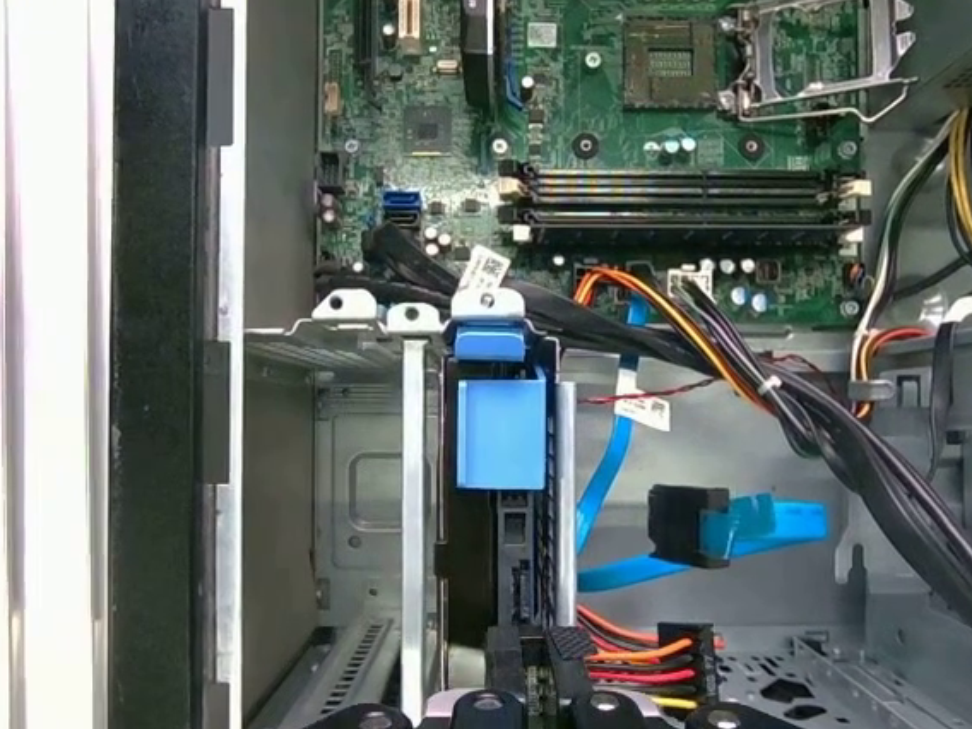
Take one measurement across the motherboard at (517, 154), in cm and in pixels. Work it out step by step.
Real size ≈ 24.2 cm
Opposite edges: (320, 154), (861, 154)
Size in the image = 861 − 320 = 541 px
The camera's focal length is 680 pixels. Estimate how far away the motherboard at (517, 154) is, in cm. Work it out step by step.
Distance = focal length × real size ÷ size in the image = 680 × 24.2 ÷ 541 = 30.4 cm
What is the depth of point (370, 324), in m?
0.170
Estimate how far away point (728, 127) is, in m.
0.306
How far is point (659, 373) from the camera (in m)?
0.322
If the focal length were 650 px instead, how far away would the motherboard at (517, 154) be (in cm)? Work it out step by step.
Distance = focal length × real size ÷ size in the image = 650 × 24.2 ÷ 541 = 29.1 cm
